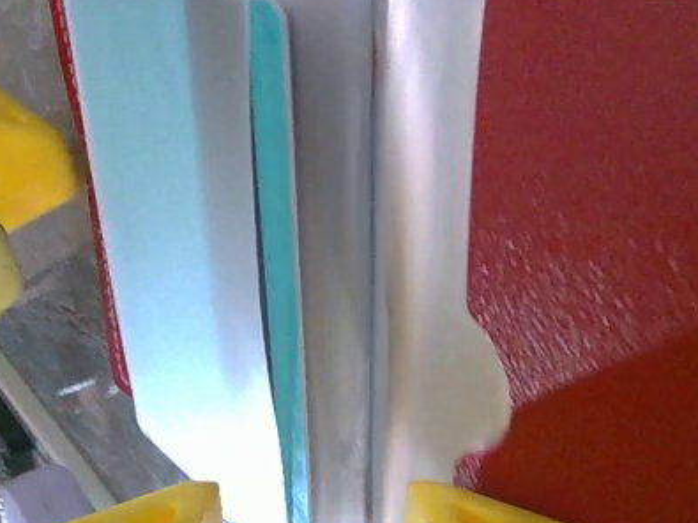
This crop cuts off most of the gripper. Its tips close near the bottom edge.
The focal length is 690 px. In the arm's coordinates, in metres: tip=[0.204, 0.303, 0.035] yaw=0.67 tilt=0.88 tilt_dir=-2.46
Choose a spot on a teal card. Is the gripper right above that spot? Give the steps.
Teal card: at (276, 223)
Going straight down, the gripper lands at: (360, 485)
Gap right in the image ≈ -0.012 m
Gap up in the image ≈ 0.038 m
Image right, in the arm's axes = (cos(yaw), sin(yaw)) = (cos(0.67), sin(0.67)) = (0.784, 0.621)
Image up, in the arm's axes = (-sin(yaw), cos(yaw)) = (-0.621, 0.784)
Move = gap right · image right + gap up · image up = -0.012 · (0.784, 0.621) + 0.038 · (-0.621, 0.784) = (-0.033, 0.022) m
Goal = tip + move = (0.204, 0.303) + (-0.033, 0.022) = (0.171, 0.325) m
Distance to move = √((-0.033)² + 0.022²) = 0.040 m
Lined up (within 0.02 m)? 0.040 ≥ 0.02, so no
